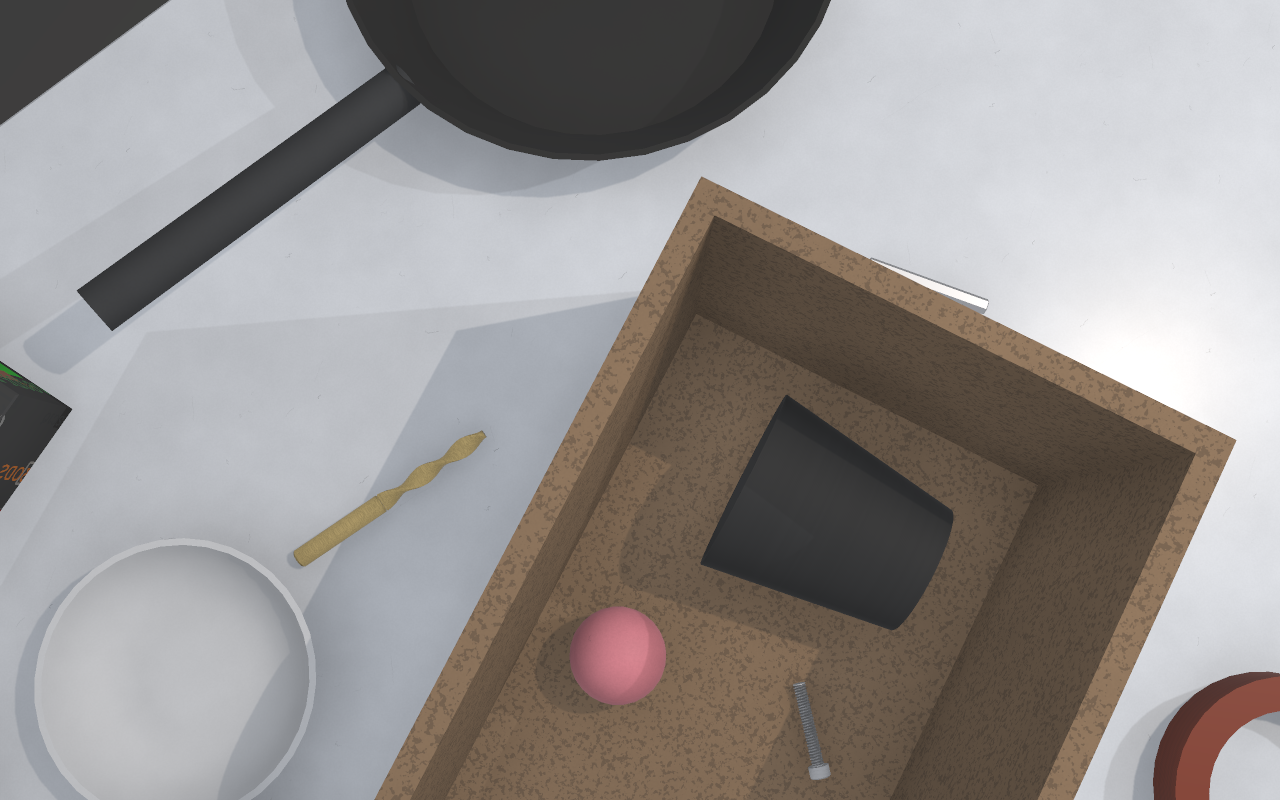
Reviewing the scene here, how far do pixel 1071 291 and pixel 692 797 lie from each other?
0.978ft

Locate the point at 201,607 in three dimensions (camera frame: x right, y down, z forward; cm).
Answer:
(-20.3, 9.6, 56.8)

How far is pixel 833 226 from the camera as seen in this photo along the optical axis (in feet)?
1.949

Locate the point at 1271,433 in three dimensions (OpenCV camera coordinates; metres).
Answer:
(0.298, 0.016, 0.579)

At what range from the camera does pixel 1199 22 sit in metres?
0.606

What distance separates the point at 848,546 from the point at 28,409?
366mm

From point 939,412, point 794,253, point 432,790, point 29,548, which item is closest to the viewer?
point 794,253

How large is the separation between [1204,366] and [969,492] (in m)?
0.129

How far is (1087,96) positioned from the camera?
602 mm

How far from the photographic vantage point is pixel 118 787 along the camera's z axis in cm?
54.3

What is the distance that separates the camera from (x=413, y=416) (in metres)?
0.583

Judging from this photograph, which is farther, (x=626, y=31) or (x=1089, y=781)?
(x=626, y=31)

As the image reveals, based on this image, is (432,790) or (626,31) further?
(626,31)

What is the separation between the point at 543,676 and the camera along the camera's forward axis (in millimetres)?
564

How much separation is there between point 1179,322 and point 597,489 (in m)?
0.293

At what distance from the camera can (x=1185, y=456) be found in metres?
0.416

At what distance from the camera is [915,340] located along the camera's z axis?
44.5 centimetres
